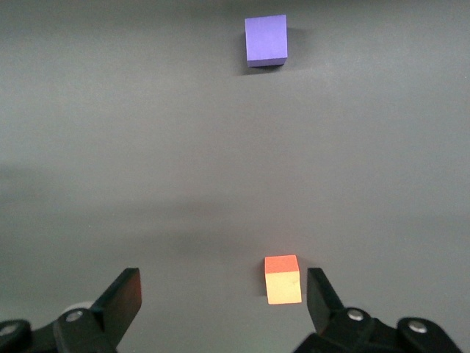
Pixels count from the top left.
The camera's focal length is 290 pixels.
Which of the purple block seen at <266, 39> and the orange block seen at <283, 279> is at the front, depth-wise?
purple block
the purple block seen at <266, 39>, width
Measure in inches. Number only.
2.5
